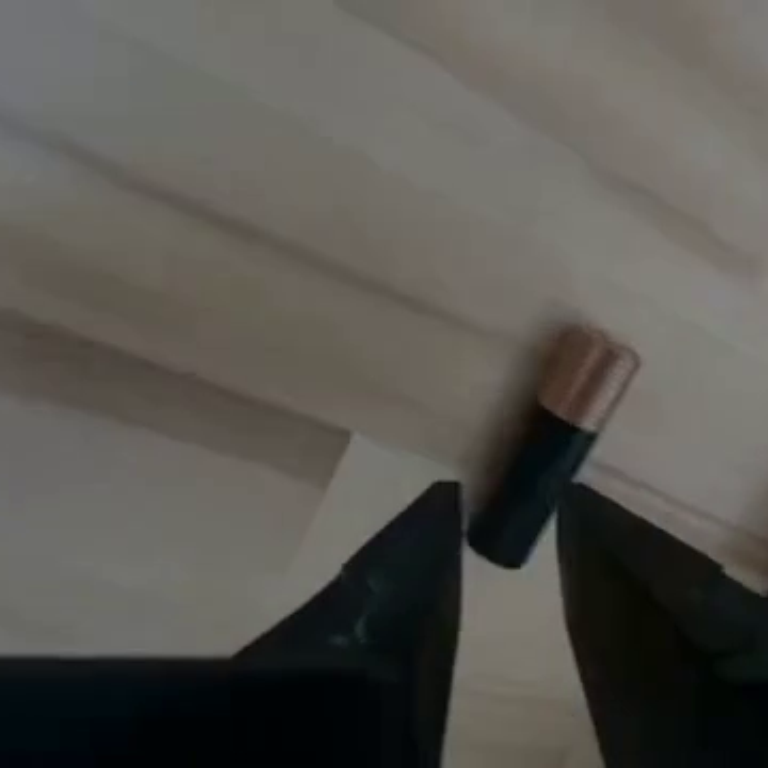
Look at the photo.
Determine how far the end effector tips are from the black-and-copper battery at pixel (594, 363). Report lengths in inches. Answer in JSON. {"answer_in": 1.6}
